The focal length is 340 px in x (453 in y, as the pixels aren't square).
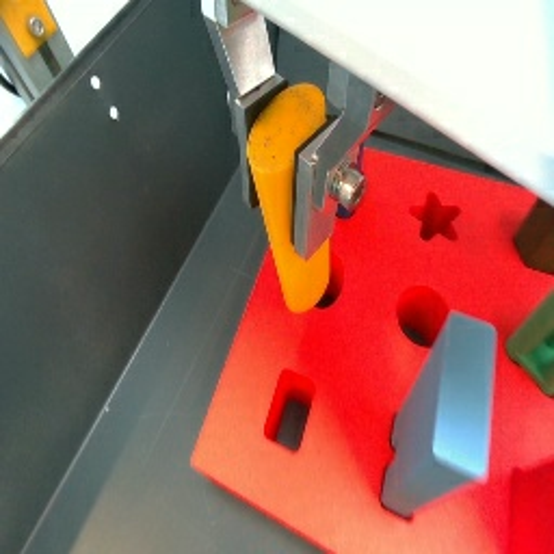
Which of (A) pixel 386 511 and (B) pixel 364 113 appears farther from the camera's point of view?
(A) pixel 386 511

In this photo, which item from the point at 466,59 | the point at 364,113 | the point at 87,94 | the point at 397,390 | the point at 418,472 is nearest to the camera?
the point at 466,59

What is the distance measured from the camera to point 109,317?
0.900 ft

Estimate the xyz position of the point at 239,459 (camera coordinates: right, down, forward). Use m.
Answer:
(-0.019, 0.083, 0.204)

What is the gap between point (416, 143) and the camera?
1.153 feet

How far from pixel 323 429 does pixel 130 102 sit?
232 millimetres

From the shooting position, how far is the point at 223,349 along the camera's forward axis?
0.288 meters

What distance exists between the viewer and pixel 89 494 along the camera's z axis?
0.829ft

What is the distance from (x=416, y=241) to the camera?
0.251 m

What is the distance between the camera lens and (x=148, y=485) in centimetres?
25.1

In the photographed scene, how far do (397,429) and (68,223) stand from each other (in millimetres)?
238

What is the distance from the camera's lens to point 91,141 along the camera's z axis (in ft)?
0.803

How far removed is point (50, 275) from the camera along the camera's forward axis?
0.234 metres

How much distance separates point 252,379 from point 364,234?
11.8 centimetres

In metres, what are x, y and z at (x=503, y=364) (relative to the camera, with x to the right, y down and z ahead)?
(0.144, 0.041, 0.208)

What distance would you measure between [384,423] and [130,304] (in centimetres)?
21.3

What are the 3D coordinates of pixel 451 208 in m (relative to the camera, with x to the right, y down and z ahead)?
(0.141, -0.040, 0.261)

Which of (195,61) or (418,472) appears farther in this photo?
(195,61)

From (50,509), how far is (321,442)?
0.689ft

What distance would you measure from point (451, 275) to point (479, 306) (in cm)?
2.3

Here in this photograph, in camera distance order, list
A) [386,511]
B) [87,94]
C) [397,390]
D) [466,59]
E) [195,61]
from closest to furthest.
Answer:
1. [466,59]
2. [386,511]
3. [397,390]
4. [87,94]
5. [195,61]

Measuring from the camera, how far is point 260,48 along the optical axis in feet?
0.417

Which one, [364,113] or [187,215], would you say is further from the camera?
[187,215]
